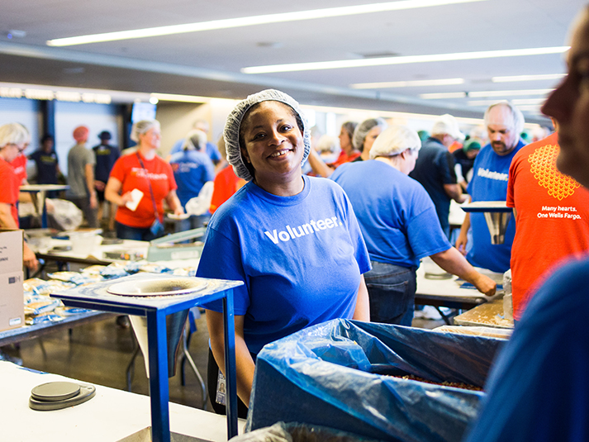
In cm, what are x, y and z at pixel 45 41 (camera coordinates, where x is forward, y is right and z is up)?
(728, -323, 232)

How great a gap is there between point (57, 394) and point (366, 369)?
2.86 ft

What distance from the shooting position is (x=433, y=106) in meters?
17.3

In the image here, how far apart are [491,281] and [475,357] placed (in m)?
1.83

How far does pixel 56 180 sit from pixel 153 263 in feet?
25.9

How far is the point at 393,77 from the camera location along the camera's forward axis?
1118 cm

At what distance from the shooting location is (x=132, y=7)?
218 inches

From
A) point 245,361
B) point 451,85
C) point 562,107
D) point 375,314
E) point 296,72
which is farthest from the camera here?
point 451,85

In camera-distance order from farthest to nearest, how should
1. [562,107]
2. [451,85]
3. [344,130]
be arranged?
[451,85] → [344,130] → [562,107]

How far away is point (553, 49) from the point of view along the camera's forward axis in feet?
27.3

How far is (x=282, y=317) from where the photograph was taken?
1.50 metres

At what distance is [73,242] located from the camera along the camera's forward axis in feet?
14.5

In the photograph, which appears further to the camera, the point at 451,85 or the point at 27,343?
the point at 451,85

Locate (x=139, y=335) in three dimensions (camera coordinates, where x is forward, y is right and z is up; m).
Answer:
(1.09, -0.30, -0.22)

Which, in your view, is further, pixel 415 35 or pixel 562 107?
pixel 415 35

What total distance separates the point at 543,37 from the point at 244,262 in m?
7.26

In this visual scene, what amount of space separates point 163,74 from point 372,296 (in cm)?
811

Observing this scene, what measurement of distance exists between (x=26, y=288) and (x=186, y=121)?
1235cm

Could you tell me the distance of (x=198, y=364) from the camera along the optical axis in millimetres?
4452

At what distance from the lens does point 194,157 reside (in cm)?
653

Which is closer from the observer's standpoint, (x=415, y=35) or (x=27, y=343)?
(x=27, y=343)

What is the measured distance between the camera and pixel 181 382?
13.2 feet

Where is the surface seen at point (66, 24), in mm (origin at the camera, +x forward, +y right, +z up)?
(6232, -2525, 2177)
